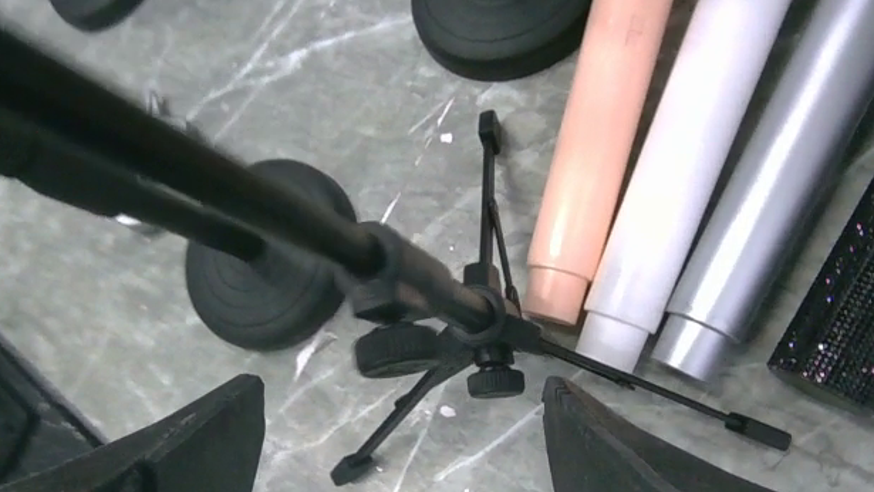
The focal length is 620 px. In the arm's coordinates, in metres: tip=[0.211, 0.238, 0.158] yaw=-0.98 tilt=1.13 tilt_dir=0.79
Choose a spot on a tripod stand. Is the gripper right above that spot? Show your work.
Tripod stand: pixel (479, 341)
Spot straight below the gripper: (540, 416)
Gap right in the picture ≈ 0.002 m
Gap up in the picture ≈ 0.019 m
Picture right, in the arm's axes = (cos(yaw), sin(yaw)) = (cos(-0.98), sin(-0.98)) = (0.557, -0.830)
Picture up, in the arm's axes = (-sin(yaw), cos(yaw)) = (0.830, 0.557)
Move = gap right · picture right + gap up · picture up = 0.002 · (0.557, -0.830) + 0.019 · (0.830, 0.557) = (0.017, 0.009) m
Target = tip + move = (0.211, 0.238) + (0.017, 0.009) = (0.228, 0.247) m
Distance to move = √(0.017² + 0.009²) = 0.019 m
Lined up (within 0.02 m)? 0.019 < 0.02, so yes
